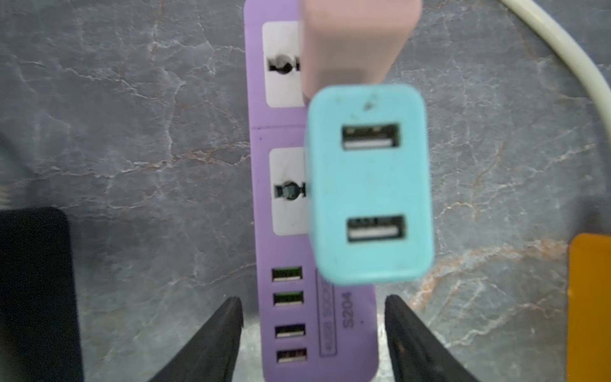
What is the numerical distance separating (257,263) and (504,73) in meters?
0.17

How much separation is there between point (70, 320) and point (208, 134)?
0.375 feet

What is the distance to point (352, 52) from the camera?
0.167 ft

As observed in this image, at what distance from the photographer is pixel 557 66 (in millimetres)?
127

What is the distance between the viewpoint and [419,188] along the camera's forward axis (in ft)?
0.15

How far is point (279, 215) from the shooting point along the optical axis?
88 mm

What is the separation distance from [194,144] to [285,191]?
0.219 ft

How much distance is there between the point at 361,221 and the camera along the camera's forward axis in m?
0.04

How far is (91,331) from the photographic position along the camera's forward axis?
0.12 metres

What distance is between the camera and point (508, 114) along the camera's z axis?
0.411 ft

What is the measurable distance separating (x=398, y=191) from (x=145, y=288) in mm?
139

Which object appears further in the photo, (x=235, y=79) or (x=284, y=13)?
(x=235, y=79)

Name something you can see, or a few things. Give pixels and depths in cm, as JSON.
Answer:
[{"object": "teal plug", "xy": [368, 185], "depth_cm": 4.4}, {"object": "purple power strip", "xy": [287, 255], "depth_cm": 8.8}, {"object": "pink plug", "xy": [357, 36], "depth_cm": 4.6}]

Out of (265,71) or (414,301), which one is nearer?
(265,71)

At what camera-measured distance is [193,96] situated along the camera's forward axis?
11.9 cm

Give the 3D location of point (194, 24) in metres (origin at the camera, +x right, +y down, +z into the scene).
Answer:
(-0.065, -0.085, 0.120)

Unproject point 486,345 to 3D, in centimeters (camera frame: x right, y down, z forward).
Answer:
(10.1, 8.5, 12.2)

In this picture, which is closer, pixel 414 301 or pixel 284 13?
pixel 284 13
